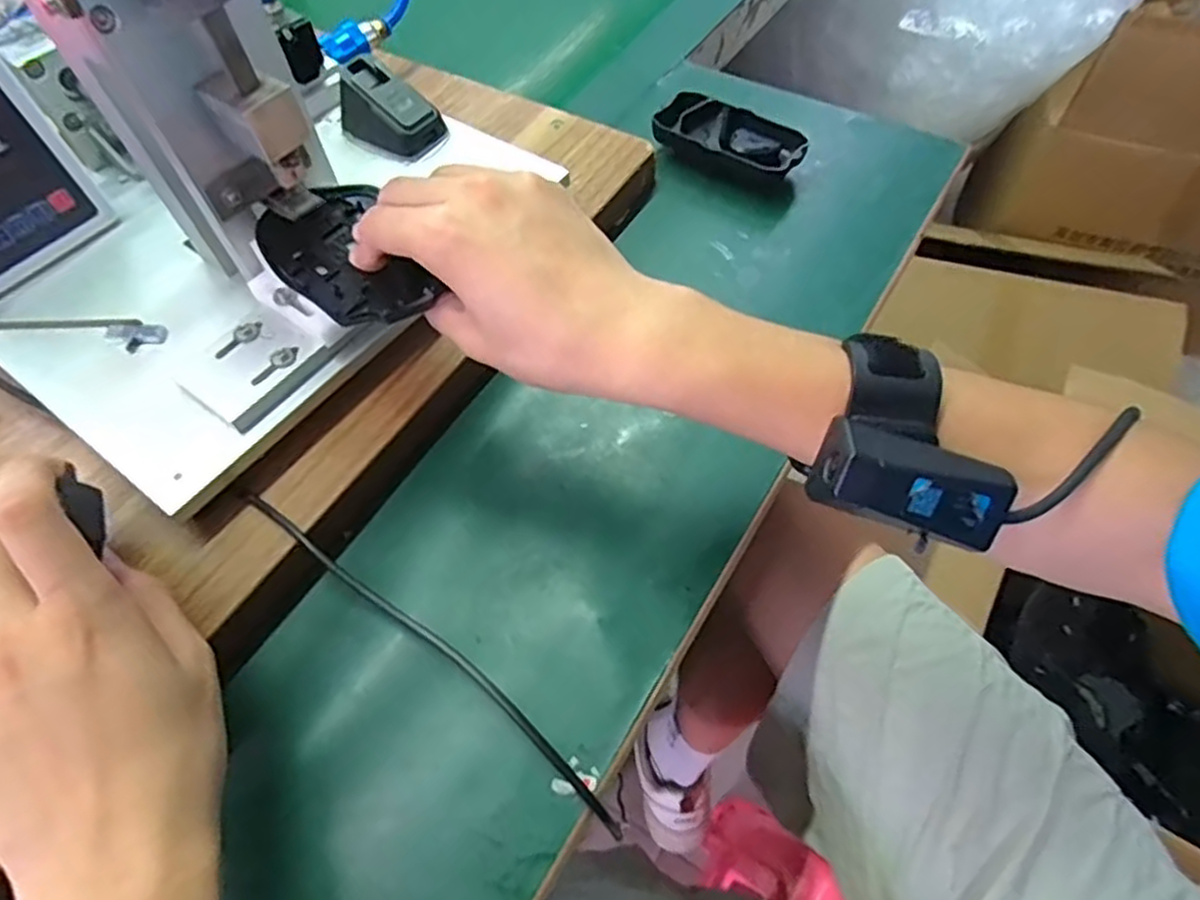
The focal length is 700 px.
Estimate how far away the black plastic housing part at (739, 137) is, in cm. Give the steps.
Edge pixels: (654, 114), (799, 165)
Actual size ≈ 11.2 cm
Size in the image = √((799 − 654)² + (165 − 114)²) = 154 px
Depth = focal length × actual size ÷ size in the image = 700 × 11.2 ÷ 154 = 50.9 cm
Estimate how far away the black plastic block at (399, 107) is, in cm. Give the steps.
Edge pixels: (340, 69), (436, 145)
Actual size ≈ 8.0 cm
Size in the image = √((436 − 340)² + (145 − 69)²) = 122 px
Depth = focal length × actual size ÷ size in the image = 700 × 8.0 ÷ 122 = 45.9 cm
